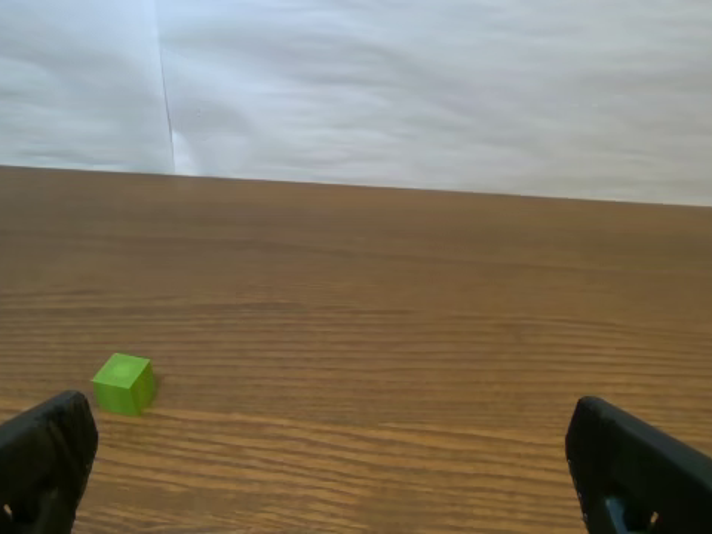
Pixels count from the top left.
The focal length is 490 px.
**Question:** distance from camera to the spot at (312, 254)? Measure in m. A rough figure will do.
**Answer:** 0.48 metres

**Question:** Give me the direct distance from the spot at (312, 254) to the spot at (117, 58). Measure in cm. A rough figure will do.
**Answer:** 34 centimetres

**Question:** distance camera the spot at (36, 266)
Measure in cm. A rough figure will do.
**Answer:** 43 centimetres

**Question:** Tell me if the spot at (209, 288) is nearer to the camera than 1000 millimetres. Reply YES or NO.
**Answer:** YES

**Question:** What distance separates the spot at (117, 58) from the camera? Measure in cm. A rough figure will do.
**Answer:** 55 centimetres

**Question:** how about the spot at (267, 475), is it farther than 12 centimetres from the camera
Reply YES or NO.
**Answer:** YES

